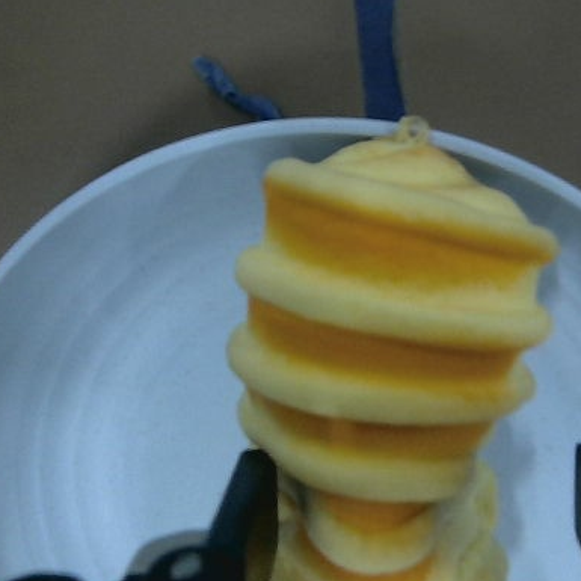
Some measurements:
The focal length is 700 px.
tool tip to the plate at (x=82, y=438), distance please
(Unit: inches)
3.7 inches.
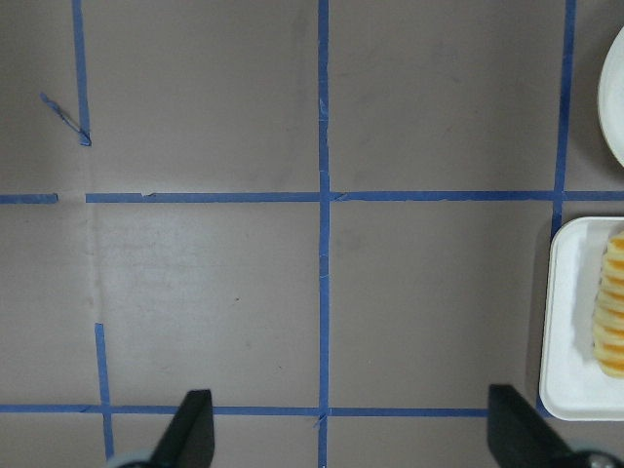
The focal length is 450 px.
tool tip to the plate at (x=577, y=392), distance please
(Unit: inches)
17.4 inches.
